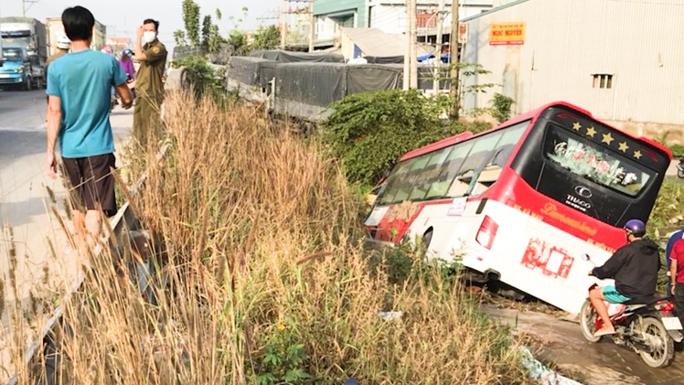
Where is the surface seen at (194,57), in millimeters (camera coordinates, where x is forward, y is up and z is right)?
(19625, 3377, -3685)

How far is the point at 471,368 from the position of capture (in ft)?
15.6

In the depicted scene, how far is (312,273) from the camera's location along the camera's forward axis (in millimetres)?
5348

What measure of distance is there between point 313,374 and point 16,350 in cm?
192

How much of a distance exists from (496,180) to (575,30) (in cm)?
1852

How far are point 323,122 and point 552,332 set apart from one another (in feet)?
33.8

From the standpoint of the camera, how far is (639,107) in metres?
24.0

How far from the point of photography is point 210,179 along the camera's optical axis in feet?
22.7

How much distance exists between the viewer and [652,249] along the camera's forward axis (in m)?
7.83

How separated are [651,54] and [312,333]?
21799mm

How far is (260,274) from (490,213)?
186 inches

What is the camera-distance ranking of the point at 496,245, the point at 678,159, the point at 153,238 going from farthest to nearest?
1. the point at 678,159
2. the point at 496,245
3. the point at 153,238

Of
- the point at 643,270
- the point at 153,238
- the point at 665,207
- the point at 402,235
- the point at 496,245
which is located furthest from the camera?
the point at 665,207

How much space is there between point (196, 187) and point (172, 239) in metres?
1.14

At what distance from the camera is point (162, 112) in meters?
9.56

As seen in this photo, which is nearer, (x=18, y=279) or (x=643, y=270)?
(x=18, y=279)

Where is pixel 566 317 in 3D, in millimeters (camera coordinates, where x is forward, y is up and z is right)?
(9211, -1467, 2629)

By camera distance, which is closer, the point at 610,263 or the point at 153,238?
the point at 153,238

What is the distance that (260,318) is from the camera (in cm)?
488

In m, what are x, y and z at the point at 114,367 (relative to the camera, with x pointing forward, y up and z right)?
(3.02, -0.67, -0.87)

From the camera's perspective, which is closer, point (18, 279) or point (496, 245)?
point (18, 279)

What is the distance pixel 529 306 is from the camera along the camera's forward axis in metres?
9.57

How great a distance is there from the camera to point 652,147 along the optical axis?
9500mm
